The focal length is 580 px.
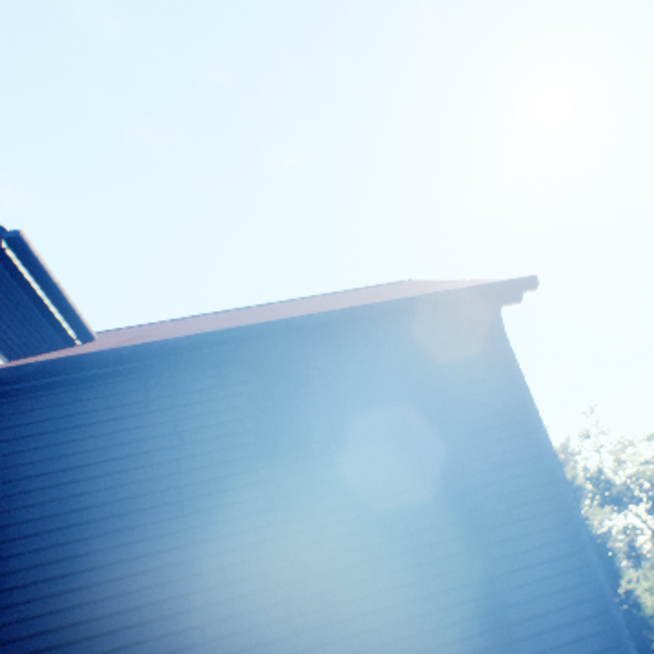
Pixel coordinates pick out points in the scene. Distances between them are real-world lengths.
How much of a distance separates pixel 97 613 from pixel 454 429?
4213 mm

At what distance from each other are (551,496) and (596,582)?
41.1 inches

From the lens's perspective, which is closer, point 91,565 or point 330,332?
point 91,565

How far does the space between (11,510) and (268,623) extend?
3.01m

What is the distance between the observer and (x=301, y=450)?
6844 millimetres

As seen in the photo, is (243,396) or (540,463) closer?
(540,463)

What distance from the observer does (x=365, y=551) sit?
6.12 metres

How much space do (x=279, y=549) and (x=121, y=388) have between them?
9.15 feet

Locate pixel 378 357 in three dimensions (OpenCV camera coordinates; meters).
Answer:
(0.70, 0.44, 7.51)

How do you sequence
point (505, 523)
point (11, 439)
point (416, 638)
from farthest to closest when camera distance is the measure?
1. point (11, 439)
2. point (505, 523)
3. point (416, 638)

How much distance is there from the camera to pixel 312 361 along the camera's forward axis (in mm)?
7534

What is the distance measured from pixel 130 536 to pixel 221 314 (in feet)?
25.0

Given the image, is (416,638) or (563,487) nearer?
(416,638)

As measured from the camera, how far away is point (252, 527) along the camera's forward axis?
6374 mm

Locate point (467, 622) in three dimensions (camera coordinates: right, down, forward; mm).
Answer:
(1456, 3076, 5621)

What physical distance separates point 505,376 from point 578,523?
207 centimetres

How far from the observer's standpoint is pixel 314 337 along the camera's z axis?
7634 mm

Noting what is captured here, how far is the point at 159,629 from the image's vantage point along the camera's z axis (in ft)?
19.2

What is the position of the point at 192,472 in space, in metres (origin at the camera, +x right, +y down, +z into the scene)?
(-1.46, 1.68, 6.78)

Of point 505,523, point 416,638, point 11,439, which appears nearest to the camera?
point 416,638

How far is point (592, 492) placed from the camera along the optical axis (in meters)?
53.7

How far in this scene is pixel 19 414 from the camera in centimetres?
734

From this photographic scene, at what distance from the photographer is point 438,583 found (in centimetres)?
586
